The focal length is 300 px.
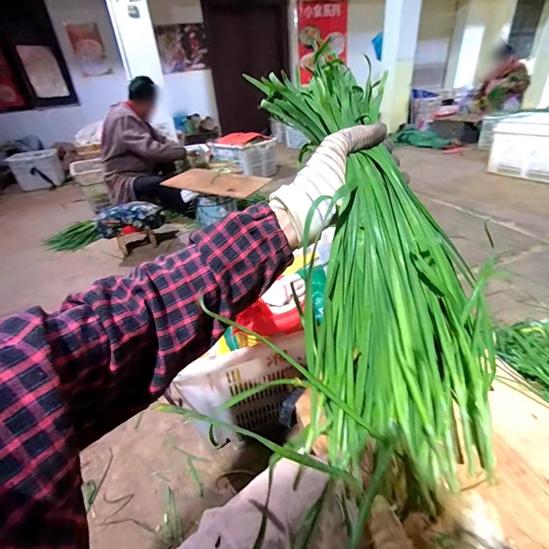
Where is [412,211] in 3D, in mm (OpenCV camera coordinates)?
(137, -62, 301)

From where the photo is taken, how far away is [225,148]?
2556 mm

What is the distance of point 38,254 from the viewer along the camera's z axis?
6.000 ft

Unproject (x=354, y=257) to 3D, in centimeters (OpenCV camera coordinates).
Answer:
(8.1, -1.7, 30.8)

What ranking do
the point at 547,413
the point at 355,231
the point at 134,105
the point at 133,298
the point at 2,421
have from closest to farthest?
the point at 2,421, the point at 133,298, the point at 355,231, the point at 547,413, the point at 134,105

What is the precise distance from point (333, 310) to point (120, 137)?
206.6 cm

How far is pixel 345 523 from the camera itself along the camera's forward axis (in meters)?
0.42

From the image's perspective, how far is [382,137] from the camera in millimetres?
323

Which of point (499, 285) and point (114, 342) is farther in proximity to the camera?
point (499, 285)

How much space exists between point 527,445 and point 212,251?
615 mm

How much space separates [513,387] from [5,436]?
75.0 cm

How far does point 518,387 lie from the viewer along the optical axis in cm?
58.7

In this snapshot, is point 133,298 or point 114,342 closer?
point 114,342

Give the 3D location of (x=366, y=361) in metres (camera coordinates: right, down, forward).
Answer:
(0.091, 0.086, 0.300)

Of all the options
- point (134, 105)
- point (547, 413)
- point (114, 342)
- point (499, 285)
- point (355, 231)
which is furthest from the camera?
point (134, 105)

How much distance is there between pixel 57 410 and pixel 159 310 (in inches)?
4.10

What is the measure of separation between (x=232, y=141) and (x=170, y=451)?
94.45 inches

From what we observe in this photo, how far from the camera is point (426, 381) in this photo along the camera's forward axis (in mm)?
274

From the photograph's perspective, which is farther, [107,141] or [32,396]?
[107,141]

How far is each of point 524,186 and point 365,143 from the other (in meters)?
2.25

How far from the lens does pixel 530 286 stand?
1.14 meters

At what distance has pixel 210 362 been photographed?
0.60 m

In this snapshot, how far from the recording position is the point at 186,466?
29.68 inches
